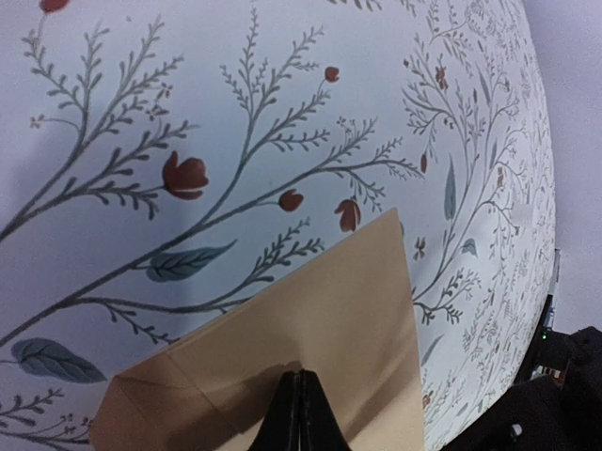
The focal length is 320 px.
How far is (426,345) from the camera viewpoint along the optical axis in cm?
15.0

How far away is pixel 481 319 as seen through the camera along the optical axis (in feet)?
0.66

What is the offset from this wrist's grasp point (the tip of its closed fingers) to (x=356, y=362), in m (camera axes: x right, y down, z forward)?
(0.022, 0.003, 0.022)

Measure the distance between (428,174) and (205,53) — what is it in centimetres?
10.7

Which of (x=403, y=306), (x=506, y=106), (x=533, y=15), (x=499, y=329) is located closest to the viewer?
(x=403, y=306)

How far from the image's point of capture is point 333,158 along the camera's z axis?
0.10 metres

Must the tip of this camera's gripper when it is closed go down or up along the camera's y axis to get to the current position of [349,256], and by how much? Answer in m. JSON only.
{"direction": "up", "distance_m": 0.040}

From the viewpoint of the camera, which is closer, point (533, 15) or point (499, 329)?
point (499, 329)

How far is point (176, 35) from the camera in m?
0.07

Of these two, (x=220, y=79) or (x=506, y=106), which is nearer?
(x=220, y=79)

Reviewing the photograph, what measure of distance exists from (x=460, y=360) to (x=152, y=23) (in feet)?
0.79

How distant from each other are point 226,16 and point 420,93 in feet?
0.31

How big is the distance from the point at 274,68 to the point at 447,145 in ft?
0.34

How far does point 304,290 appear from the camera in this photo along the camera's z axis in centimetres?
9.6

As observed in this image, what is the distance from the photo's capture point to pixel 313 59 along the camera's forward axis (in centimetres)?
9.2

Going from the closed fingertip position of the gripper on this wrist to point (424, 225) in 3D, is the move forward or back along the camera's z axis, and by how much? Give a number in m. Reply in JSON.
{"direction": "forward", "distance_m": 0.043}

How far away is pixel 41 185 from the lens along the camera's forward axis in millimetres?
52

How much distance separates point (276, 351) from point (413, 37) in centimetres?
14.3

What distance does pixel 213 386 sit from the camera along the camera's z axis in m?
0.08

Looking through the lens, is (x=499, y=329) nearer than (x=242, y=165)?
No

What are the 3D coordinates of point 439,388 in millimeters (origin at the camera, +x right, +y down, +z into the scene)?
(91, 107, 173)

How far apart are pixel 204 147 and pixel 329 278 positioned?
56 millimetres

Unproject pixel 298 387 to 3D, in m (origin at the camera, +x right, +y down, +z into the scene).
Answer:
(0.000, 0.049, 0.086)

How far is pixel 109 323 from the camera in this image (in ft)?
0.21

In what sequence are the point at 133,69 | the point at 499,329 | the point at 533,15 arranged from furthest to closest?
the point at 533,15, the point at 499,329, the point at 133,69

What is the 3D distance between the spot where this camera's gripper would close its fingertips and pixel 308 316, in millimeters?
23

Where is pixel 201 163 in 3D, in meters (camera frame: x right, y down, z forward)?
(-0.023, -0.014, 0.074)
